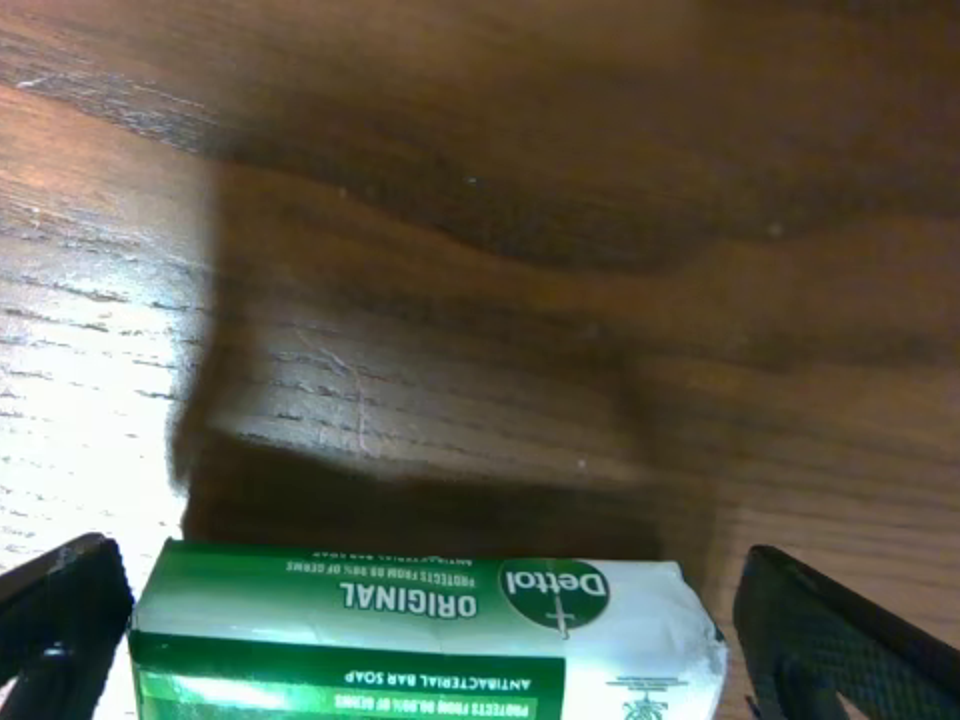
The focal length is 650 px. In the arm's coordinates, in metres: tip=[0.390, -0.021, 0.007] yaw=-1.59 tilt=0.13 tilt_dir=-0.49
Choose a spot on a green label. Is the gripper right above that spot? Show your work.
Green label: pixel (555, 589)
Spot straight below the gripper: (420, 595)
Error right in the image ≈ 0.020 m
Error up in the image ≈ 0.000 m
Image right, in the arm's axes = (cos(yaw), sin(yaw)) = (cos(-1.59), sin(-1.59)) = (-0.019, -1.000)
Image up, in the arm's axes = (-sin(yaw), cos(yaw)) = (1.000, -0.019)
Move = error right × image right + error up × image up = 0.020 × (-0.019, -1.000) + 0.000 × (1.000, -0.019) = (0.000, -0.020) m
Target = tip + move = (0.390, -0.021) + (0.000, -0.020) = (0.390, -0.041) m
Distance to move = √(0.000² + (-0.020)²) = 0.02000 m
Lined up (within 0.02 m)? 0.02000 ≥ 0.02, so no
